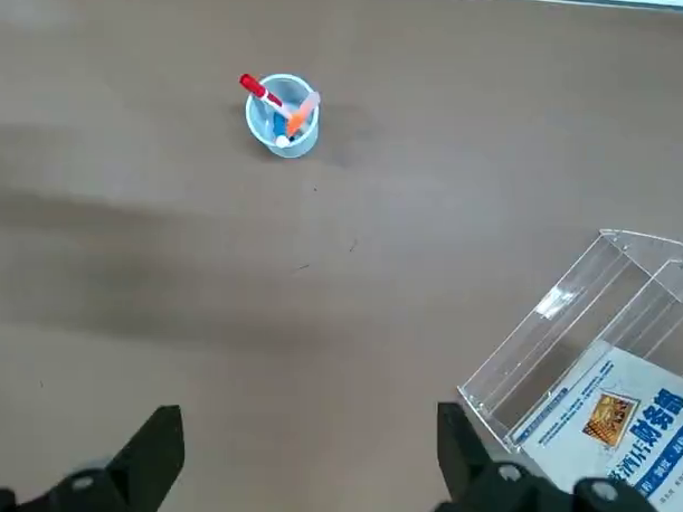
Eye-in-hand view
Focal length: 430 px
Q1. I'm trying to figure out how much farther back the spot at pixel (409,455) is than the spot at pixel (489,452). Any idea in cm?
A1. 54.3 cm

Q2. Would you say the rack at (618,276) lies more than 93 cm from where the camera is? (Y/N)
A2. N

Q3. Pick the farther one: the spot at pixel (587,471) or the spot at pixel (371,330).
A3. The spot at pixel (371,330)

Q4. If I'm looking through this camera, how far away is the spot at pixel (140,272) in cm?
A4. 64.6 cm

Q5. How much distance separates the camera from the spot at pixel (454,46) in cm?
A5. 61.5 cm

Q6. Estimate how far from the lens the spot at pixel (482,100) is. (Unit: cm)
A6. 61.8 cm

